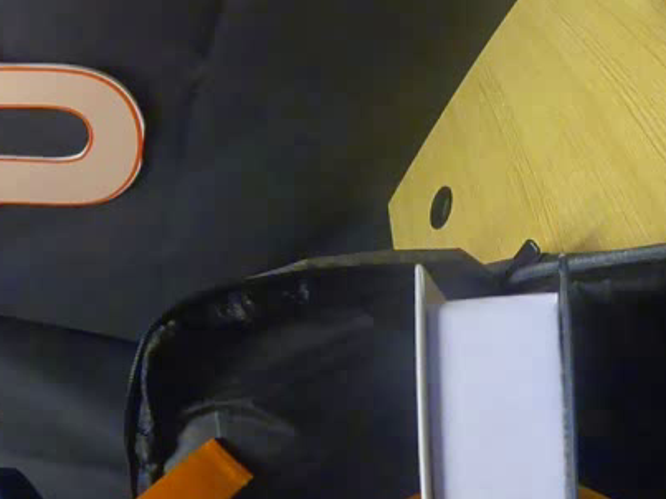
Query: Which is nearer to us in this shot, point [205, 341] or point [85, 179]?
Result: point [205, 341]
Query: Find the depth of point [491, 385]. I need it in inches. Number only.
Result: 4.7
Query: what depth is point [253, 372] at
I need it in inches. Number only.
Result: 8.0
